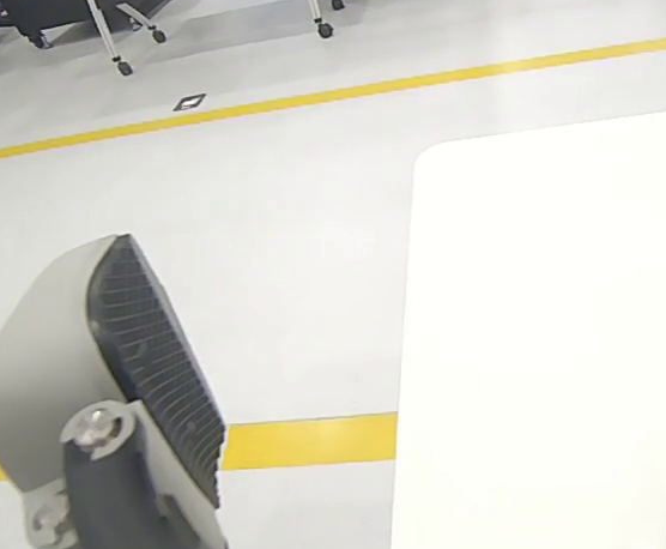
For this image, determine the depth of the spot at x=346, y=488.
113.0 centimetres
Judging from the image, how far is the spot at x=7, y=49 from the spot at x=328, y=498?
395.6 centimetres
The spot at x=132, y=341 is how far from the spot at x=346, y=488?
111.0 centimetres
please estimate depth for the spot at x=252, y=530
113.6 centimetres
